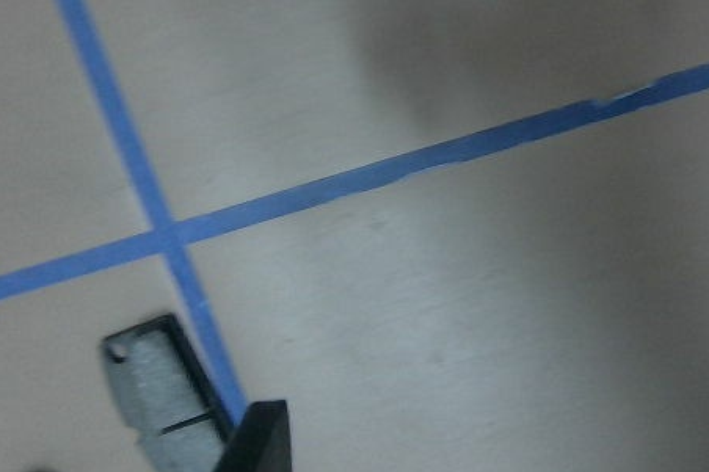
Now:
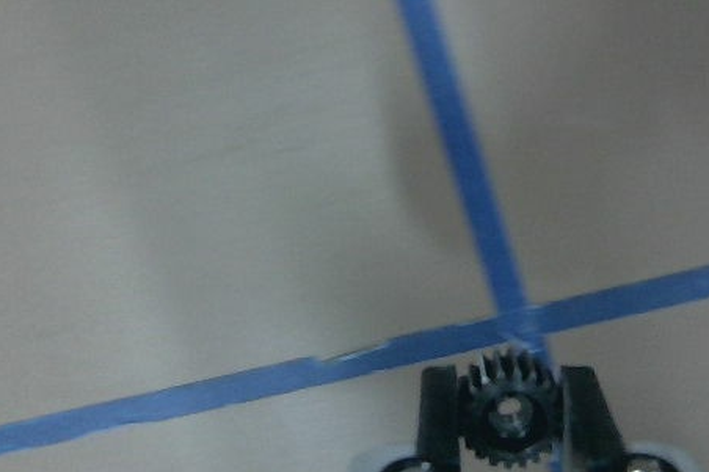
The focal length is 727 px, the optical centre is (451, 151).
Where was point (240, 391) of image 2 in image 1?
[532, 131]
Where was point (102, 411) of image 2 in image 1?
[417, 156]
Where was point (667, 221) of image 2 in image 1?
out of view
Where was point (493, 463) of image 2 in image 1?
on the gripper
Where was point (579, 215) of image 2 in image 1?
out of view
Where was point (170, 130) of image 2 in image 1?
out of view
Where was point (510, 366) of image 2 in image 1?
moved
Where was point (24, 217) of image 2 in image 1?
out of view
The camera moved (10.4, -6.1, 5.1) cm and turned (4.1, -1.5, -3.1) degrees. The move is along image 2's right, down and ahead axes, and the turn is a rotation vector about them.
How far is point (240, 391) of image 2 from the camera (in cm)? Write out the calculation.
In image 1: (532, 131)
Lens distortion: small
With the camera's turn undone = (532, 131) rotated by (-4.1, 1.5, 3.1) degrees = (551, 188)
Shift in x = 551 - 240 = 311 px
Pixels from centre = 551 - 451 = 100 px
Depth = (focal length * move right - pixels from centre * move ahead) / shift = (727 * 10.4 - 100 * 5.1) / 311 = (7560.8 - 510) / 311 = 7050.8 / 311 = 22.7 cm
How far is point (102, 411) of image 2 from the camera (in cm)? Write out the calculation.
In image 1: (417, 156)
Lens distortion: small
With the camera's turn undone = (417, 156) rotated by (-4.1, 1.5, 3.1) degrees = (434, 207)
Shift in x = 434 - 102 = 332 px
Pixels from centre = 434 - 451 = -17 px
Depth = (focal length * move right - pixels from centre * move ahead) / shift = (727 * 10.4 - (-17) * 5.1) / 332 = (7560.8 - (-86.7)) / 332 = 7647.5 / 332 = 23.0 cm
